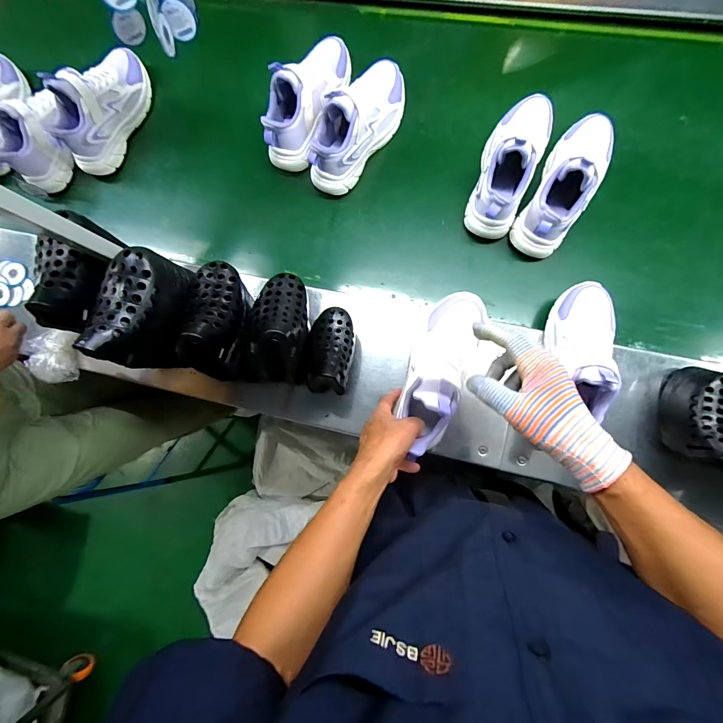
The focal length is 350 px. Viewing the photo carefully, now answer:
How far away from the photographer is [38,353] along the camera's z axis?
654 millimetres

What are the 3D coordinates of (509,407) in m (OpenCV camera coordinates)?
(0.143, 0.044, 0.342)

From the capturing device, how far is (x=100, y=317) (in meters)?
0.41

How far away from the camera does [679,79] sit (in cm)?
59.7

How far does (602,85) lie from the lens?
0.60 meters

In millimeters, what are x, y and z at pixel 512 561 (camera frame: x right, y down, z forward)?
(128, 171, 302)

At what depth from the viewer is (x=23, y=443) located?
2.130 ft

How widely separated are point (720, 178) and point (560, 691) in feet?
2.65

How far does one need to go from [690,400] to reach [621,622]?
36.8 cm

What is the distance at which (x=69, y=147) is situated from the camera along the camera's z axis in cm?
65.0

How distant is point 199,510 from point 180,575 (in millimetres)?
317

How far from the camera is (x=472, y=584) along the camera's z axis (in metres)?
0.27

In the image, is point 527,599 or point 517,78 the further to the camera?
point 517,78

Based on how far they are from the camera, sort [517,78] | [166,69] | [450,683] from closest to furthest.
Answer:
[450,683]
[517,78]
[166,69]

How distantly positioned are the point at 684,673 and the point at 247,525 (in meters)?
1.10

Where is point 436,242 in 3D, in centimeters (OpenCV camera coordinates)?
(13.6, -21.5, 63.9)

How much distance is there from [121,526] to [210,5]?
1.79 meters

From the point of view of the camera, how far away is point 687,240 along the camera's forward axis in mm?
586

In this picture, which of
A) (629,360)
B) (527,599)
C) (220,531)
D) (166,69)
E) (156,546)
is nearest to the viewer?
(527,599)

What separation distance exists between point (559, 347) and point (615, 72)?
1.603 ft

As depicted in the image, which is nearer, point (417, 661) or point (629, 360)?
point (417, 661)

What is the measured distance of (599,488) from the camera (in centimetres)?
31.3

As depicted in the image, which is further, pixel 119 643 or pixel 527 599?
pixel 119 643
